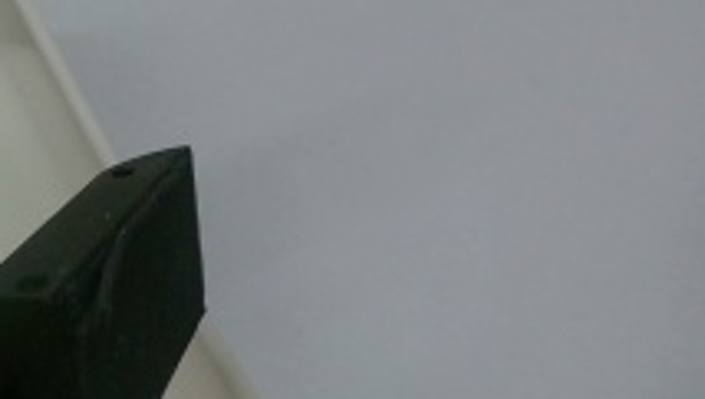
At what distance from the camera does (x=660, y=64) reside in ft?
1.002

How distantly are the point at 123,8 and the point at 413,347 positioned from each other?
16.7 centimetres

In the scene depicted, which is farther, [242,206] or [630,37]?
[630,37]

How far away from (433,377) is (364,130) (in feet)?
0.306

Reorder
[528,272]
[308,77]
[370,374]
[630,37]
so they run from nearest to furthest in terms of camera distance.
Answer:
[370,374] → [528,272] → [308,77] → [630,37]

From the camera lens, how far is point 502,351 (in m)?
0.239

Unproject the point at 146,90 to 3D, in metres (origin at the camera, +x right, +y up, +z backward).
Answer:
(-0.074, 0.039, -0.262)

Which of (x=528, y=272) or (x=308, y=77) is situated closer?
(x=528, y=272)

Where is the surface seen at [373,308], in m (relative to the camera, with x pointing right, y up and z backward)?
(0.008, -0.036, -0.239)

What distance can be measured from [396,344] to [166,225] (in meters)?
0.155

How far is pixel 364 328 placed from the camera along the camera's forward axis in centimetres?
23.6

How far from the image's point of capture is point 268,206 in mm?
249

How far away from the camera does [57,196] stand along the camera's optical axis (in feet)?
0.768

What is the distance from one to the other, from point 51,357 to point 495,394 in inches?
7.30

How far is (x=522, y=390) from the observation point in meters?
0.234

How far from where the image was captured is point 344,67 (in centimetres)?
27.8

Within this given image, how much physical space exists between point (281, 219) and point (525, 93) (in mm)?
113

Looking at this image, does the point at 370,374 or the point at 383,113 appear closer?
the point at 370,374

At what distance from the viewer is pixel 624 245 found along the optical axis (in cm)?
26.4

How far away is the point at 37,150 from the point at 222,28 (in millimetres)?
82

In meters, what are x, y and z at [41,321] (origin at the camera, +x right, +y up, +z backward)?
(-0.029, -0.011, -0.069)

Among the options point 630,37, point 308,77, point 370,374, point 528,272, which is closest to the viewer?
point 370,374

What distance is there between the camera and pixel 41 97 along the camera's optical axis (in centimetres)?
24.7
